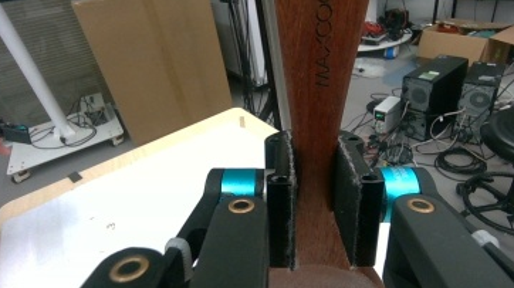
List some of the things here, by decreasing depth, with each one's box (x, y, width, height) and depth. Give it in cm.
white power supply box: [80, 92, 25, 21], 228.3 cm
white power supply box: [373, 96, 29, 39], 176.1 cm
black computer tower: [402, 55, 67, 60], 155.7 cm
black computer tower: [452, 62, 53, 81], 147.7 cm

